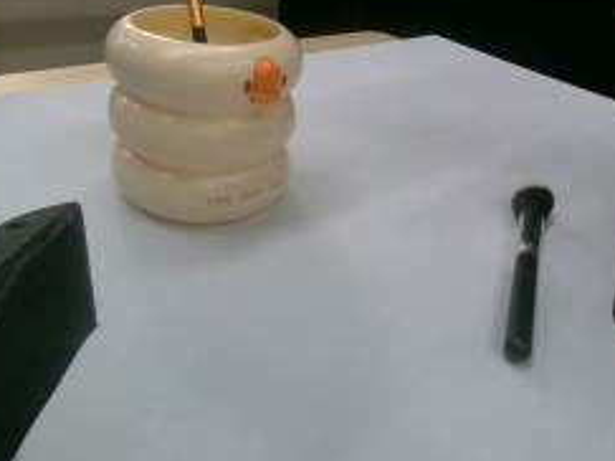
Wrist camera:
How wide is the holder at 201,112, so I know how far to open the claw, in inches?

3.8

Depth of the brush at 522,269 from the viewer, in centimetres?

28.2

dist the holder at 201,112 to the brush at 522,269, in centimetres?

18.1

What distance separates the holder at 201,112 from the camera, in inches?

10.4

